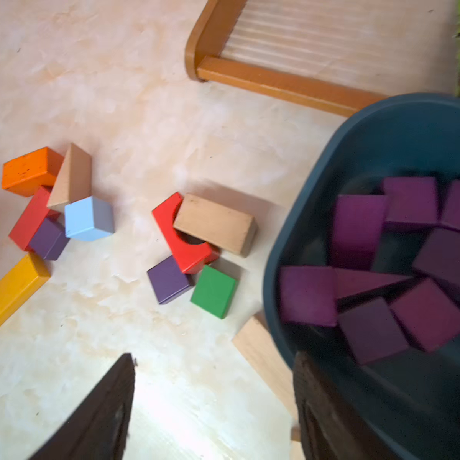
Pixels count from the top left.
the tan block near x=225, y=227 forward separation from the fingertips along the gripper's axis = 11 cm
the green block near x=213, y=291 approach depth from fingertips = 10 cm
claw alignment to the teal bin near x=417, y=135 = 13 cm to the right and 6 cm up
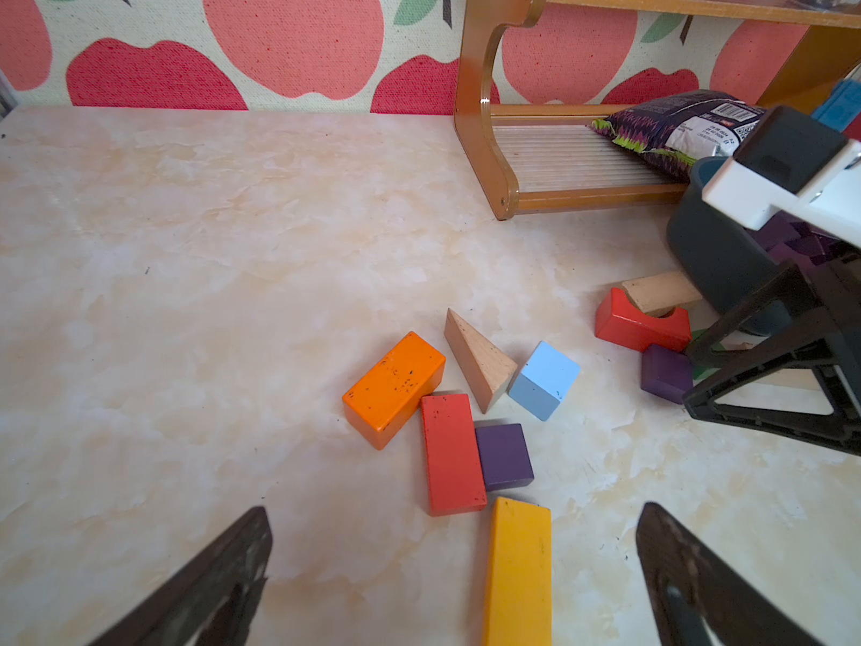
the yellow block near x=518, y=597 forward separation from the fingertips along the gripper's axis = 3 cm
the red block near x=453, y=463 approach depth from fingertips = 8 cm
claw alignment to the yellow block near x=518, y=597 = 3 cm to the right and 10 cm down
